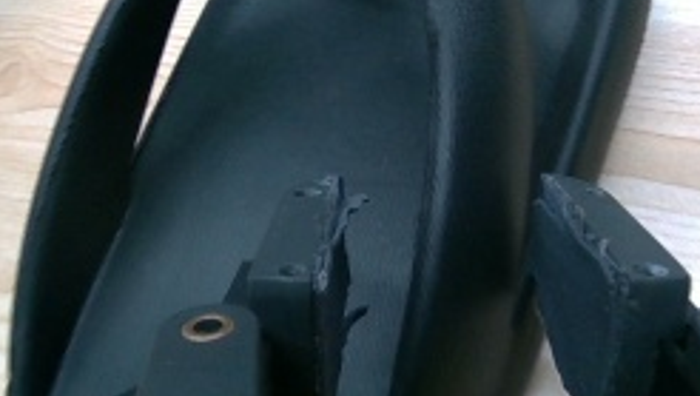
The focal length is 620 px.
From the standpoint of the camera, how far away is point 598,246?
0.250ft

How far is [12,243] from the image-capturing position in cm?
18.6

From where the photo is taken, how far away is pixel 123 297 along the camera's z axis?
16.2cm

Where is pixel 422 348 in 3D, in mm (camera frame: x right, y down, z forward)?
(10, 21, 84)

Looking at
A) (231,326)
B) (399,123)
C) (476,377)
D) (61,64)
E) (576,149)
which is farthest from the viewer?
(61,64)

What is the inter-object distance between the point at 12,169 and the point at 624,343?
18.7cm

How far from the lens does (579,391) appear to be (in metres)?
0.081

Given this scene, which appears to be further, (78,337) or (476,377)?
(78,337)

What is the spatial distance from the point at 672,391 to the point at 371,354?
57mm

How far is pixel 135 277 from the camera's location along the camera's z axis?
0.164 m

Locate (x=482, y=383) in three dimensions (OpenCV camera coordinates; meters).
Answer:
(0.021, 0.029, 0.097)

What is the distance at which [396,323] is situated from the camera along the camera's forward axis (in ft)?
0.382

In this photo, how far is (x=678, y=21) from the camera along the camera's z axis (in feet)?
0.516

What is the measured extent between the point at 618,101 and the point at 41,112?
0.173 metres

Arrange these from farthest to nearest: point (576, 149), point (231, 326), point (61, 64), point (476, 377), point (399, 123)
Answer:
point (61, 64)
point (399, 123)
point (576, 149)
point (476, 377)
point (231, 326)

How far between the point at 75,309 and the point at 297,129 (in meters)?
0.073

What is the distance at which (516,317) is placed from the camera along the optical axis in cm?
10.4

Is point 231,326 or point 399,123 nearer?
point 231,326

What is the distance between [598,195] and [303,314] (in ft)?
0.156

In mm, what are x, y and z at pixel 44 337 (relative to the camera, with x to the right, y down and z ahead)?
(-74, 34, 155)

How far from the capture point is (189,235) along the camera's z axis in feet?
0.534

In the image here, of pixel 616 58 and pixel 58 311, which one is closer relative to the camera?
pixel 616 58

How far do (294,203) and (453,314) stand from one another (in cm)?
2.8
